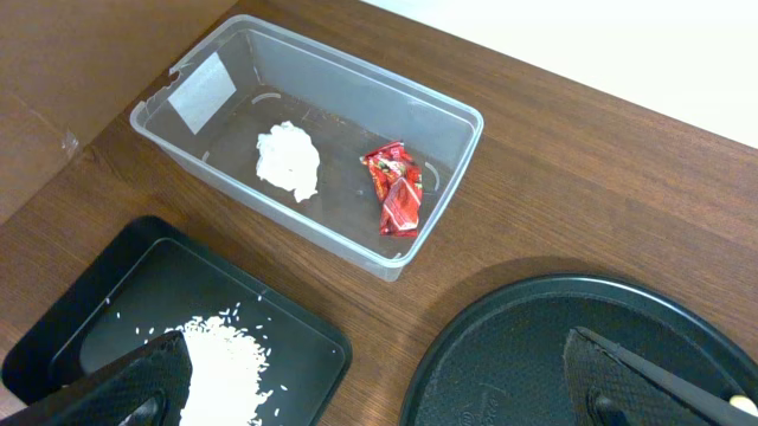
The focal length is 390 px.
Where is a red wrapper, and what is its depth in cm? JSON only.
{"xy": [393, 169], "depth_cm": 42.7}
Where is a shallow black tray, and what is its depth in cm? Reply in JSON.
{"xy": [156, 282], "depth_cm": 40.0}
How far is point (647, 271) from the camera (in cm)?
41.3
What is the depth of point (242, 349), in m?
0.373
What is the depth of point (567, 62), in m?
0.516
